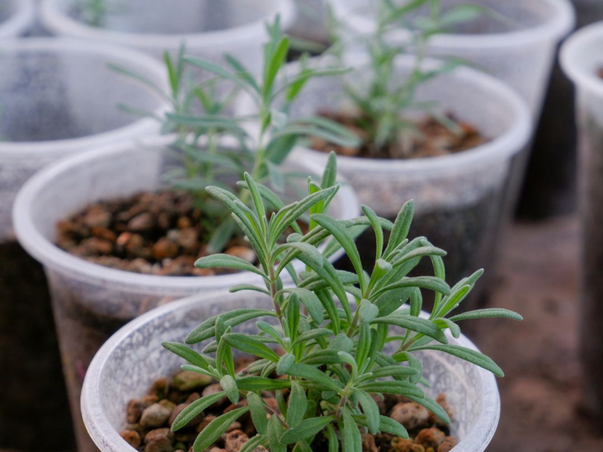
The breadth of the frosted plastic cup located at (438, 178) is about 9.1 centimeters.
Measured across, the plant sprig located at (325, 328) comes to 7.2 centimeters.
Physically, the pot rim located at (117, 275) is about 9.5 centimeters in length.
The distance from the pot rim located at (117, 275) to the plant sprig located at (325, 328) is 8.0 centimeters.
